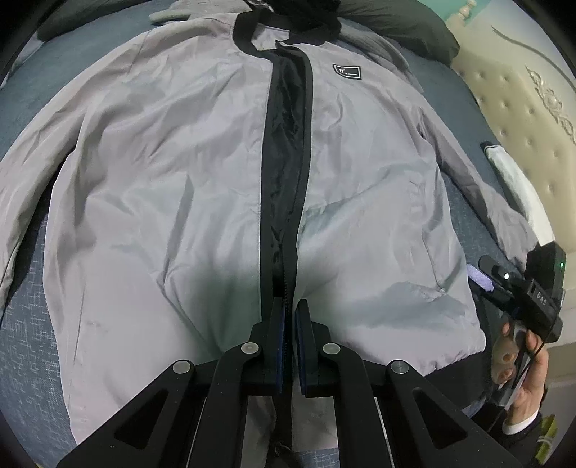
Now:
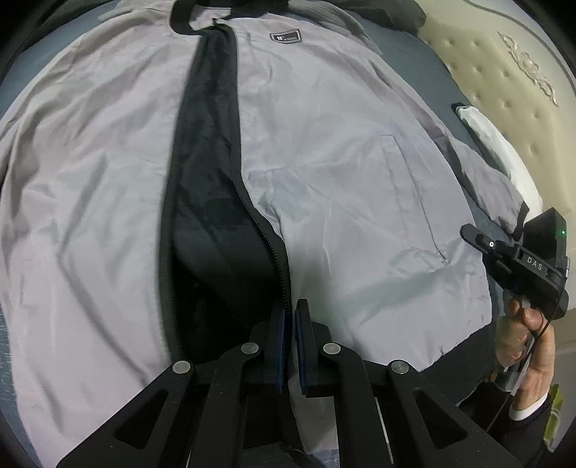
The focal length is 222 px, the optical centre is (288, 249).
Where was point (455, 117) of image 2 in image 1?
[483, 157]
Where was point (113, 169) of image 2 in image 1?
[203, 197]
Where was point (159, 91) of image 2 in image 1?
[240, 119]
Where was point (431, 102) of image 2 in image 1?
[462, 140]
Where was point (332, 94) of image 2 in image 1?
[391, 144]
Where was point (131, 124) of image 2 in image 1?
[216, 150]
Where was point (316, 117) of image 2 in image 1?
[380, 168]
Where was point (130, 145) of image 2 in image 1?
[218, 175]
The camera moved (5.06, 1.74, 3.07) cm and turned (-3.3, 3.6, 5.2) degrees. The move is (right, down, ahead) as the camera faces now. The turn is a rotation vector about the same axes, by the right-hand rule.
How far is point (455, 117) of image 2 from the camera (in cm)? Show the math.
Same point in image 1: (483, 157)
Lens distortion: too large to triangulate
Depth by eye ≈ 38.0 cm
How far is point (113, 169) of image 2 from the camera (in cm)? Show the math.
Same point in image 1: (203, 197)
Lens distortion: too large to triangulate
Depth by eye ≈ 11.6 cm
